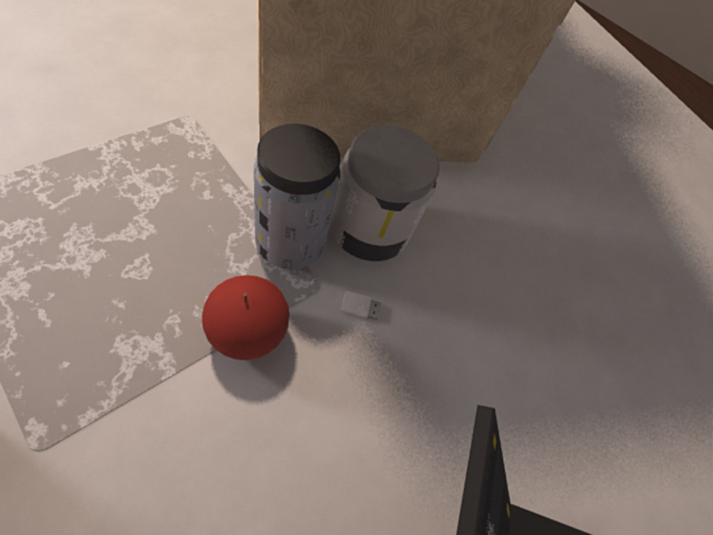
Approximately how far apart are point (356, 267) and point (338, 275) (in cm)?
2.1

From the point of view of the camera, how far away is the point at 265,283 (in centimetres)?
36.1

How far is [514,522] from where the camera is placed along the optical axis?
35.1 cm

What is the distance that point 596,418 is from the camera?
0.422 meters

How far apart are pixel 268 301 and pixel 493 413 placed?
0.203m

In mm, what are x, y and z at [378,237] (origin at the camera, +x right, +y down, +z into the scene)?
(21, -29, 419)

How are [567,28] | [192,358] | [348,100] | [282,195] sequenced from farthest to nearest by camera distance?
[567,28], [348,100], [192,358], [282,195]

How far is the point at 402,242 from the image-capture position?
1.456 ft

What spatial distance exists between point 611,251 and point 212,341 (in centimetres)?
47.2

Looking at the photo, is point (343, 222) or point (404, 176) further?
point (343, 222)

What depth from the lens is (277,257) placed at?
0.417 meters

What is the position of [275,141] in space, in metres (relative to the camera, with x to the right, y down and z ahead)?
(-0.064, -0.099, 0.346)

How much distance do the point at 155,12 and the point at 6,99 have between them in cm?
23.0

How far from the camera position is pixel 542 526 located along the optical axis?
35.3 centimetres

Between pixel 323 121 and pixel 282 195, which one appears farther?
pixel 323 121

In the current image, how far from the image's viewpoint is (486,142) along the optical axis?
0.538 m

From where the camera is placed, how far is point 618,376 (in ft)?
1.476

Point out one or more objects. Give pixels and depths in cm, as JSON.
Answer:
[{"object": "plug", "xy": [360, 306], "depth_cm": 42.7}, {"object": "jar", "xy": [382, 192], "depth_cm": 37.0}]
